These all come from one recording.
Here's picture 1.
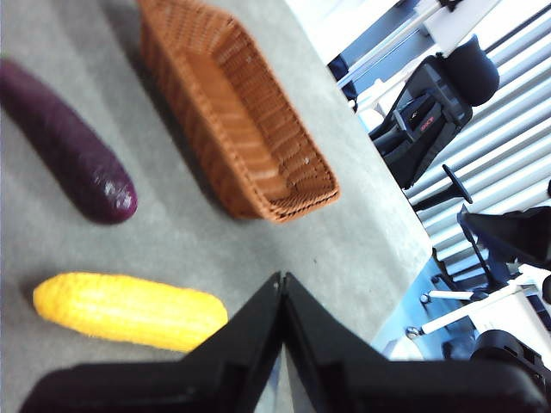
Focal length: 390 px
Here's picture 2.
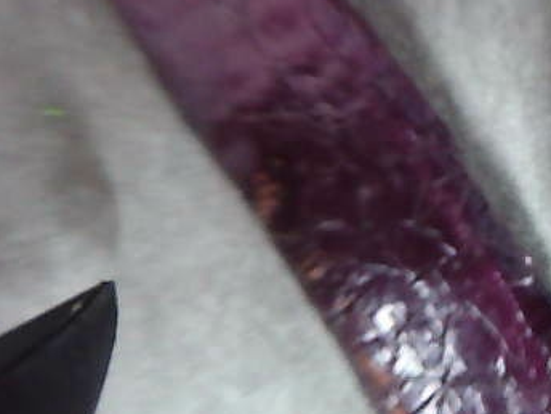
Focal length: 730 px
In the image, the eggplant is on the right.
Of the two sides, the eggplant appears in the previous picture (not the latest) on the left.
